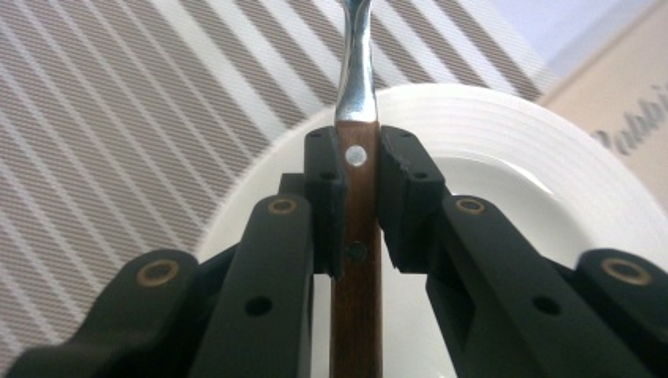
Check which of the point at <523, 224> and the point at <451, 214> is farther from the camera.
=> the point at <523, 224>
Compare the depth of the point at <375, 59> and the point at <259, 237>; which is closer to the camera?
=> the point at <259, 237>
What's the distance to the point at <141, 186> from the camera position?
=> 16.3 cm
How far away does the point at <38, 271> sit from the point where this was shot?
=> 15.1 cm
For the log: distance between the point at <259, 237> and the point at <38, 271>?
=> 14.4 cm
